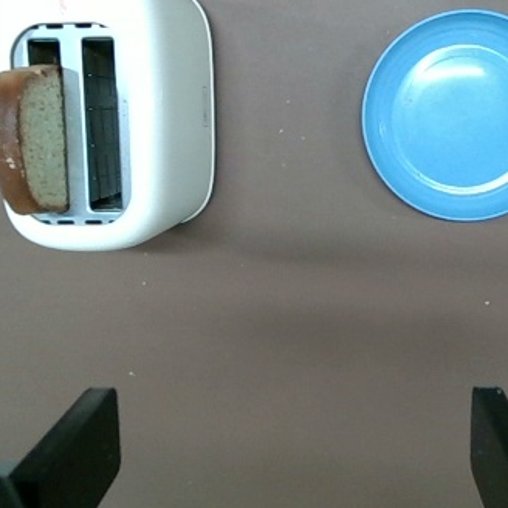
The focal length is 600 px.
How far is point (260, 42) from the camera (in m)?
0.587
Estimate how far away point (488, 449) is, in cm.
13.3
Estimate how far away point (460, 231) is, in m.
0.598
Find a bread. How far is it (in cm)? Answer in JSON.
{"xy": [25, 98], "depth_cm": 39.6}
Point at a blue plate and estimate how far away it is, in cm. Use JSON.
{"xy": [470, 98], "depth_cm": 57.4}
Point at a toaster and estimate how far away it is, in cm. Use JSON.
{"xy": [129, 39], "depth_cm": 43.6}
